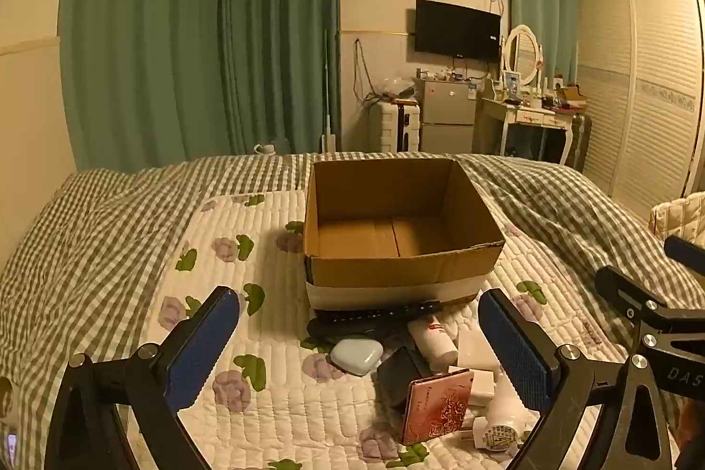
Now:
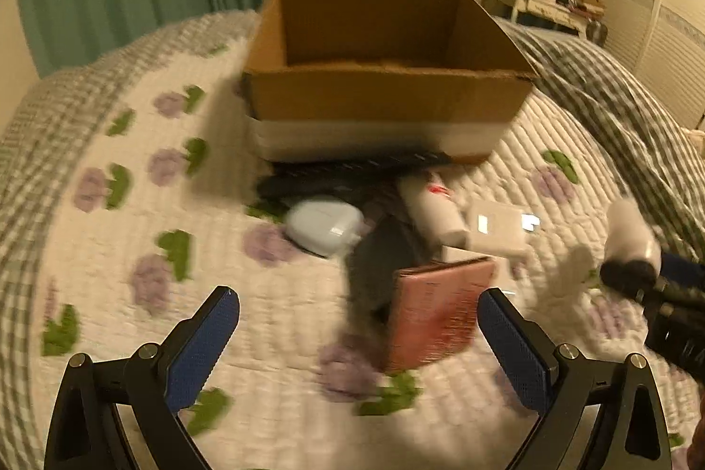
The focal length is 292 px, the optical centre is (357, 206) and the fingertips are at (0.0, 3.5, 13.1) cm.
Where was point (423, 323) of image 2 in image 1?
[427, 411]
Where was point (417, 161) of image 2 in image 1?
[420, 311]
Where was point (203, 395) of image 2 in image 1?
[279, 462]
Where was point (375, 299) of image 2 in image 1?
[395, 400]
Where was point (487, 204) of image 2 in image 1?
[470, 333]
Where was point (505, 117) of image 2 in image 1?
[484, 271]
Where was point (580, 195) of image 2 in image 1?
[547, 312]
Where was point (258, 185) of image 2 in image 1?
[307, 325]
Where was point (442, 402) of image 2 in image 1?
[442, 458]
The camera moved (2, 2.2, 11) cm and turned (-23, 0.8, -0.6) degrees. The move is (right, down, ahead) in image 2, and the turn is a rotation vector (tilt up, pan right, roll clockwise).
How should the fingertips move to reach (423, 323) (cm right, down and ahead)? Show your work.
In image 1: (427, 411)
Lens distortion: too large to triangulate
Estimated depth ~ 14.8 cm
Right of the camera ~ 3.6 cm
Down from the camera ~ 6.4 cm
Offset = (right, down, depth) - fingertips = (3.6, 6.4, 14.8) - (0.0, 3.5, 13.1) = (3.6, 2.9, 1.7) cm
Between the fingers? no
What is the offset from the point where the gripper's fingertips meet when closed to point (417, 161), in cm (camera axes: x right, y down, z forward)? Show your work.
In image 1: (420, 311)
Lens distortion: too large to triangulate
Estimated depth ~ 22.3 cm
Right of the camera ~ 4.7 cm
Down from the camera ~ -3.6 cm
Offset = (right, down, depth) - fingertips = (4.7, -3.6, 22.3) - (0.0, 3.5, 13.1) = (4.7, -7.1, 9.2) cm
Between the fingers? no
